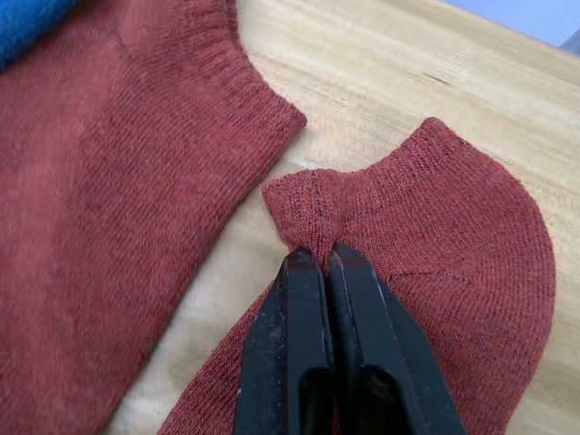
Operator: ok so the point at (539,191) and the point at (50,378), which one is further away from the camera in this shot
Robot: Farther: the point at (539,191)
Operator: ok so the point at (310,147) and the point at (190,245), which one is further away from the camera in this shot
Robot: Farther: the point at (310,147)
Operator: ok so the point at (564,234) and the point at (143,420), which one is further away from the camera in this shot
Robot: Farther: the point at (564,234)
